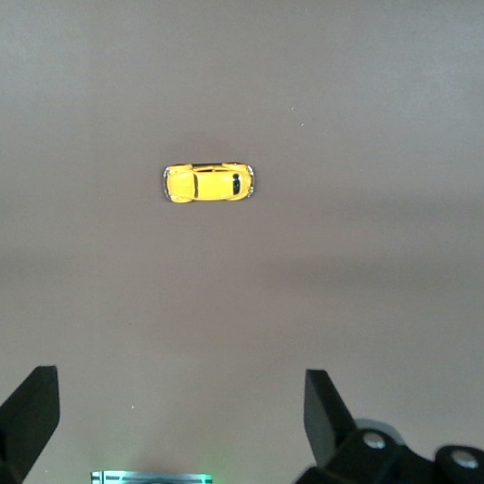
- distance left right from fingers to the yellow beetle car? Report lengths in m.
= right by 0.009
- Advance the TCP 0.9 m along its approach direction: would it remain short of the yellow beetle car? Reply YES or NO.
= NO
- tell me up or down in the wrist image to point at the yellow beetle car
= up
